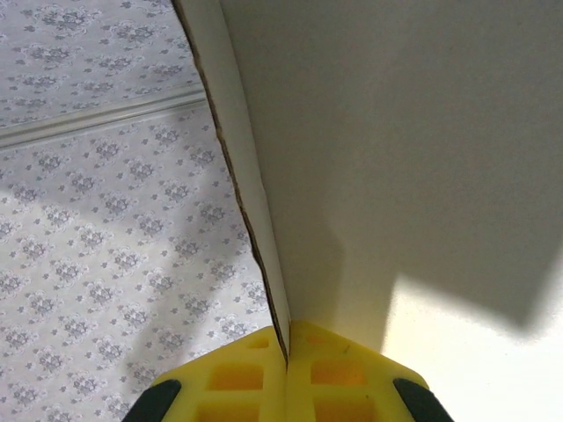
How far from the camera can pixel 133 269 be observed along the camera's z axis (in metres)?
0.683

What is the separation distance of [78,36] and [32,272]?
18.88 inches

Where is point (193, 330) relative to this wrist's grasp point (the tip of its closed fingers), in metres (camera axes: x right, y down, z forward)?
(-0.175, 0.198, 0.579)

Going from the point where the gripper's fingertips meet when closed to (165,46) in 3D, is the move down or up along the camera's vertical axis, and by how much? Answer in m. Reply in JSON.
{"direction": "up", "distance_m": 0.293}

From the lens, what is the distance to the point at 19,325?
677mm

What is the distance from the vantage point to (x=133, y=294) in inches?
26.77

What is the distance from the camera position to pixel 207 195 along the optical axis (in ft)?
2.248

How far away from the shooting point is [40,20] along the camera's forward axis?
426mm

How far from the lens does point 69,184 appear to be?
700 millimetres

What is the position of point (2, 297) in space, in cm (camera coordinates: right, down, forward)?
(-56.3, 17.3, 68.3)

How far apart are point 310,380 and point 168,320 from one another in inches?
26.61

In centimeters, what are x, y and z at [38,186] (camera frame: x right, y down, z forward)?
(-50.4, -5.1, 70.2)

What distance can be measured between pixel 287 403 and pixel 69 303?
0.770 meters

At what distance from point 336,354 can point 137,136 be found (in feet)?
2.367

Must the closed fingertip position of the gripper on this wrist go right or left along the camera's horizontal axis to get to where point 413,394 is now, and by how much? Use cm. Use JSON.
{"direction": "right", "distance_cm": 2.2}

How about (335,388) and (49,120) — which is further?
(49,120)

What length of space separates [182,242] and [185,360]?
9.14 inches

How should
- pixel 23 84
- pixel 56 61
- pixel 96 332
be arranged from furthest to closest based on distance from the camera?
pixel 96 332 → pixel 23 84 → pixel 56 61

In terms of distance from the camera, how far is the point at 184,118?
27.36 inches

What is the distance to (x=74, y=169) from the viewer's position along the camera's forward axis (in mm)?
702

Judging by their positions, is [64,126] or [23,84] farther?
[64,126]

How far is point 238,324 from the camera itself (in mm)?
669

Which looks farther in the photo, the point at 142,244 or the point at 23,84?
the point at 142,244

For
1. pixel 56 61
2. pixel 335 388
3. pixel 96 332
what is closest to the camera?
pixel 335 388

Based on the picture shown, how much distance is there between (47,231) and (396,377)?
2.639 feet

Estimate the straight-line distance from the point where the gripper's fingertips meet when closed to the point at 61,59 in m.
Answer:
0.595

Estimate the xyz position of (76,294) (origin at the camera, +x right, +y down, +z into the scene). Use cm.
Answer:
(-41.3, 16.7, 68.2)
